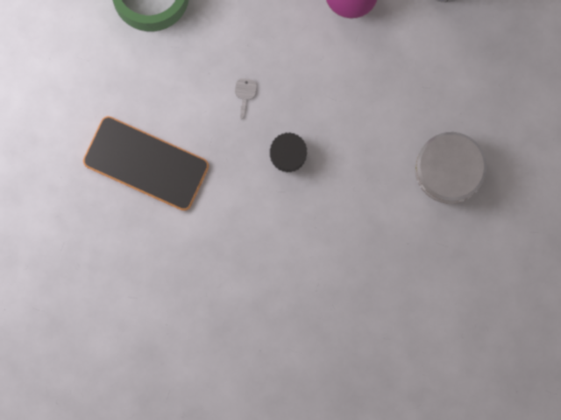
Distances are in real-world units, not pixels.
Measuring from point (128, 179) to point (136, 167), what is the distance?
0.018 metres

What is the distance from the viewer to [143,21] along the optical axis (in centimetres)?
231.9

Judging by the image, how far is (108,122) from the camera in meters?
2.343

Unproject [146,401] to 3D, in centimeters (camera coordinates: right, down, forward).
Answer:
(-16.1, 23.1, 230.9)

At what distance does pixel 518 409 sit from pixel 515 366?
0.174ft

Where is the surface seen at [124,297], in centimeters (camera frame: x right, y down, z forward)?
(-19.0, 10.7, 232.5)

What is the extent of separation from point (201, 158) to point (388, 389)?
1.189 ft

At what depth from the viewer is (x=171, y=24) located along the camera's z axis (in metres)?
2.358

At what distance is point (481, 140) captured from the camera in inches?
92.61

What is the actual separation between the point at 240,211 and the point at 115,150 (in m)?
0.171

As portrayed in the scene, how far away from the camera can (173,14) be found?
2322 millimetres

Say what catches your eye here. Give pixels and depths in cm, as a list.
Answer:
- cap (287, 152): 232.0 cm
- can (450, 167): 231.2 cm

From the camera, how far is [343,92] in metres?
2.358

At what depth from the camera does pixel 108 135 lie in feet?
7.681

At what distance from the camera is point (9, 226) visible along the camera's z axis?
7.660ft
